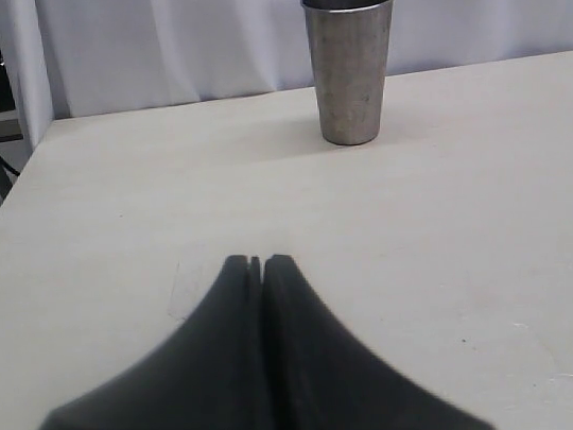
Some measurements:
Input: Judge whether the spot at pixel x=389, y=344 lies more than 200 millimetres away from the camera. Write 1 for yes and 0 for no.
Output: 1
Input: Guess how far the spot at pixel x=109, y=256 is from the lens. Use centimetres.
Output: about 43.8 centimetres
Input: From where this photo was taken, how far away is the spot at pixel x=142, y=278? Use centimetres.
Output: about 41.1 centimetres
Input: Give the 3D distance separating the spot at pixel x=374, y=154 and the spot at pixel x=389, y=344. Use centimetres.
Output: about 23.5 centimetres
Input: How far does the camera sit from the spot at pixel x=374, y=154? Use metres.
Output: about 0.525 metres
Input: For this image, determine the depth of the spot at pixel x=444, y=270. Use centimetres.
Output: about 38.6 centimetres
